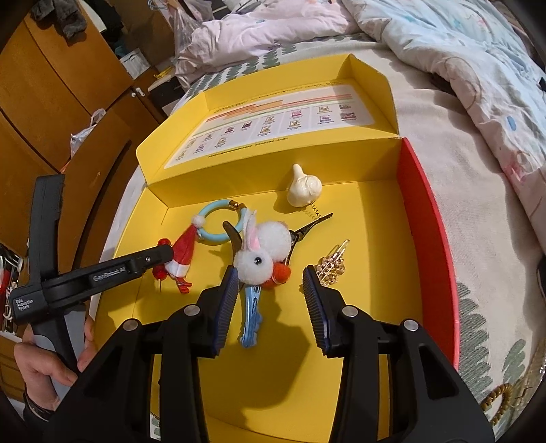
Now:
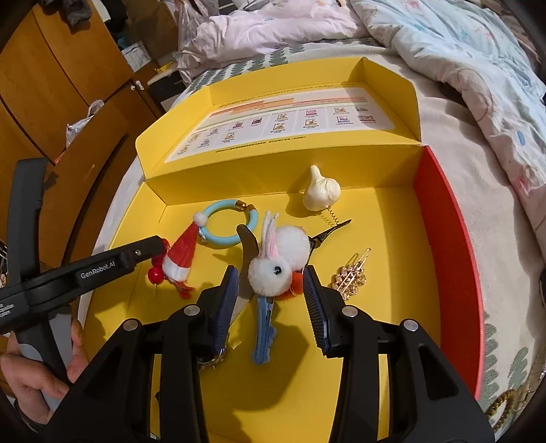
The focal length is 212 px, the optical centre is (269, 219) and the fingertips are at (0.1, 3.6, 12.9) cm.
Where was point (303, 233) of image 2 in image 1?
[285, 228]
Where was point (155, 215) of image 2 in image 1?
[157, 218]
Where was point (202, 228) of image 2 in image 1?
[200, 228]
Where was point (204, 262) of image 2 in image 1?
[202, 260]
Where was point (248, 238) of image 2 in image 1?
[233, 233]
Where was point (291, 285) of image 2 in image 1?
[273, 274]
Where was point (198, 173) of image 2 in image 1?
[194, 177]
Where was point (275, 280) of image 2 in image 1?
[256, 269]
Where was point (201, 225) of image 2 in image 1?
[199, 227]
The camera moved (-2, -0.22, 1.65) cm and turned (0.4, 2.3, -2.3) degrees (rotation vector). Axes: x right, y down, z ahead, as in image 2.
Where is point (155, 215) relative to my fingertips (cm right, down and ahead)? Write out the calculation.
Match in image 1: (157, 218)
Lens distortion: too large to triangulate
Estimated depth ≈ 25.9 cm
Right of the camera ≈ -15.6 cm
Down from the camera ≈ -0.4 cm
From the fingertips = (right, down, depth) - fingertips = (-15.6, -0.4, 25.9) - (0.1, 3.6, 12.9) = (-15.7, -4.0, 13.0) cm
Between the fingers? no
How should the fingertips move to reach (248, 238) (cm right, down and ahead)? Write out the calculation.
Match in image 1: (233, 233)
Lens distortion: small
With the camera's turn undone = (233, 233) rotated by (-0.4, -2.3, 2.3) degrees = (224, 233)
Disparity in x = 224 - 248 = -24 px
Pixels from centre = 224 - 269 = -45 px
Depth = (focal length × move right - pixels from centre × move ahead) / disparity = (212 × (-2) - (-45) × 1.65) / (-24) = (-424 - (-74.25)) / (-24) = -349.75 / (-24) = 14.6 cm
Right of the camera = (x - centre x) × depth / focal length = (248 - 269) × 14.6 / 212 = -1.4 cm
Down from the camera = (y - centre y) × depth / focal length = (238 - 219) × 14.6 / 212 = 1.3 cm
From the fingertips = (right, down, depth) - fingertips = (-1.4, 1.3, 14.6) - (0.1, 3.6, 12.9) = (-1.5, -2.3, 1.7) cm
Between the fingers? no
